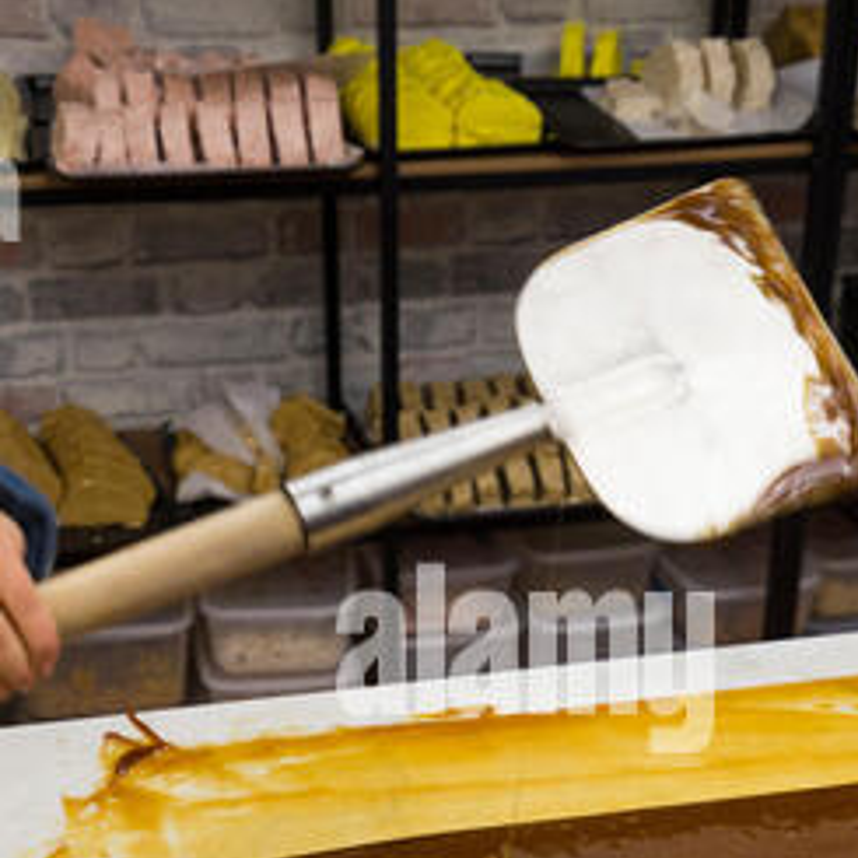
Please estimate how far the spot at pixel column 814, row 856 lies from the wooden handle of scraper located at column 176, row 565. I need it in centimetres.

About 55.1 centimetres, straight-line.

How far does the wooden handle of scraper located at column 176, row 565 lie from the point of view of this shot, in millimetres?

Close to 1581 millimetres.

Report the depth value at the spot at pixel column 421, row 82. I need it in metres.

About 2.338 metres from the camera.

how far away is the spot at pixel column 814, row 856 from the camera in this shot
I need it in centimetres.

It's about 183.8 centimetres away.

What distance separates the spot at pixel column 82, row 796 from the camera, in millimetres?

The camera is 1865 millimetres from the spot at pixel column 82, row 796.

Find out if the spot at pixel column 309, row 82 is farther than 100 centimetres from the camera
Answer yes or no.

Yes.

